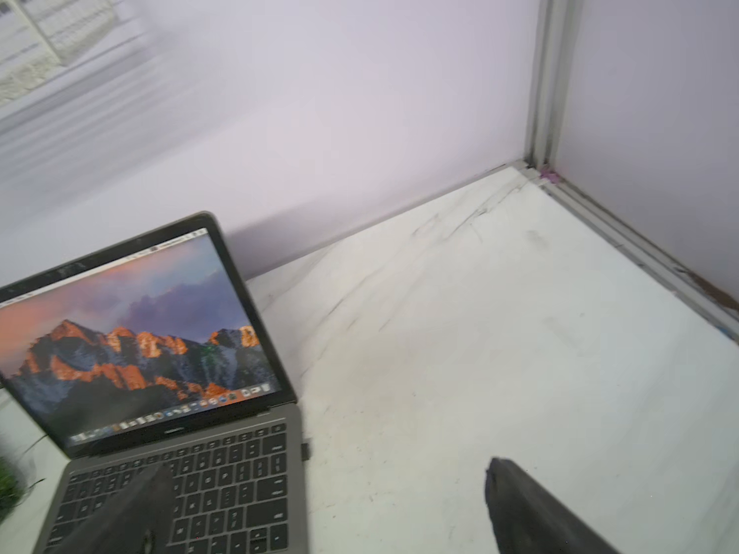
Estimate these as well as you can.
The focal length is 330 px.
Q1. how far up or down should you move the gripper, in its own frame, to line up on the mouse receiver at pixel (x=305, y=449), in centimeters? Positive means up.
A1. -18.9

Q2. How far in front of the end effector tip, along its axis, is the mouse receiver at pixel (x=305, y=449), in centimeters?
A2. 16.6

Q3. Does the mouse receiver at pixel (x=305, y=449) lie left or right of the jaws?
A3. left

